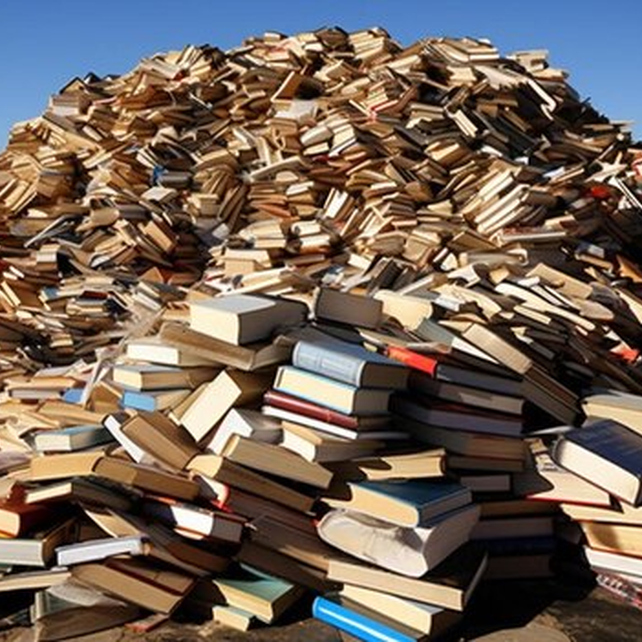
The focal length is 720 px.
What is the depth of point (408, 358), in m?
3.559
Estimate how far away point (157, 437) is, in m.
3.391
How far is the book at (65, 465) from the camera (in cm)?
333.0
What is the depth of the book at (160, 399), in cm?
366.8
